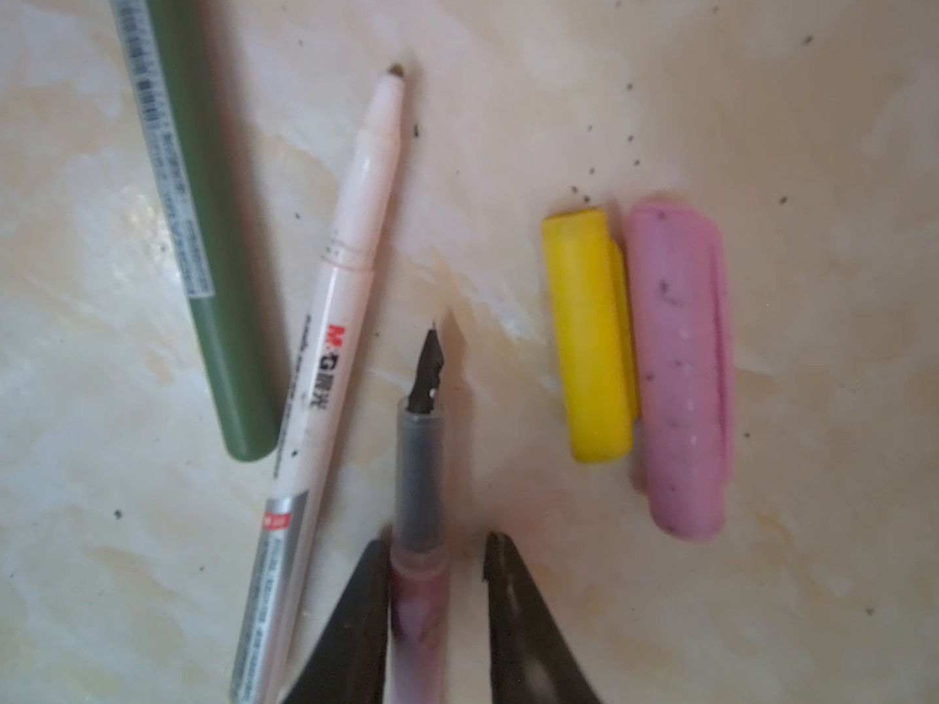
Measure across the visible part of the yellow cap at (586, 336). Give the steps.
Physical size ≈ 1.4 cm
Opposite edges: (555, 341), (631, 330)
Size in pixels = √((631 − 555)² + (341 − 330)²) = 77 px
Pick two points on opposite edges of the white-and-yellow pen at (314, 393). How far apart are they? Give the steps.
Physical size ≈ 1.0 cm
Opposite edges: (290, 388), (344, 400)
Size in pixels = √((344 − 290)² + (400 − 388)²) = 55 px
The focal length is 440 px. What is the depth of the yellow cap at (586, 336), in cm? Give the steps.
Depth = focal length × physical size / size in pixels = 440 × 1.4 / 77 = 8.0 cm
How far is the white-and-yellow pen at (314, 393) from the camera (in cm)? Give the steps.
Depth = focal length × physical size / size in pixels = 440 × 1.0 / 55 = 8.0 cm
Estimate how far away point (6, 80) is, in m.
0.076
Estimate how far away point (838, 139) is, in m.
0.077
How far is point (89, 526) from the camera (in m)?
0.095
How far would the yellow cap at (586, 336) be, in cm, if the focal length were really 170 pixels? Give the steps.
Depth = focal length × physical size / size in pixels = 170 × 1.4 / 77 = 3.1 cm
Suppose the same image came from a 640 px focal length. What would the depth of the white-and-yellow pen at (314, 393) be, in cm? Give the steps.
Depth = focal length × physical size / size in pixels = 640 × 1.0 / 55 = 11.6 cm
